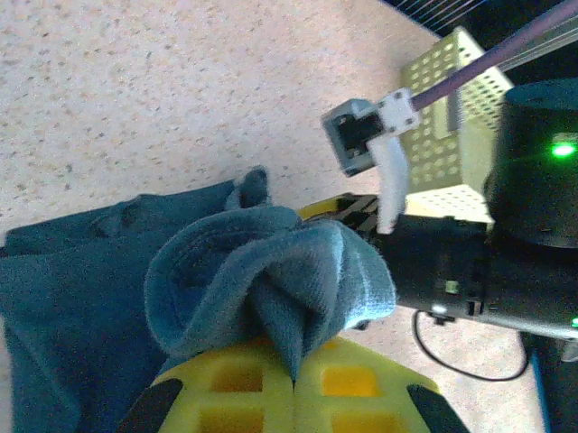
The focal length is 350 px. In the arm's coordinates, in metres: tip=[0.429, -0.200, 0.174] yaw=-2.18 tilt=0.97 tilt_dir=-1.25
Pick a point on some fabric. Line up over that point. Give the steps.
Fabric: at (117, 292)
Going straight down, the gripper lands at: (125, 321)
Offset right in the image ≈ -0.006 m
Offset up in the image ≈ 0.018 m
Image right, in the arm's axes = (cos(yaw), sin(yaw)) = (cos(-2.18), sin(-2.18)) = (-0.572, -0.820)
Image up, in the arm's axes = (-sin(yaw), cos(yaw)) = (0.820, -0.572)
Move = offset right * image right + offset up * image up = -0.006 * (-0.572, -0.820) + 0.018 * (0.820, -0.572) = (0.018, -0.005) m
Goal = tip + move = (0.429, -0.200) + (0.018, -0.005) = (0.447, -0.205) m
Distance to move = sqrt(0.018^2 + (-0.005)^2) = 0.019 m
Lined up to begin with (within 0.02 m)? 0.019 < 0.02, so yes
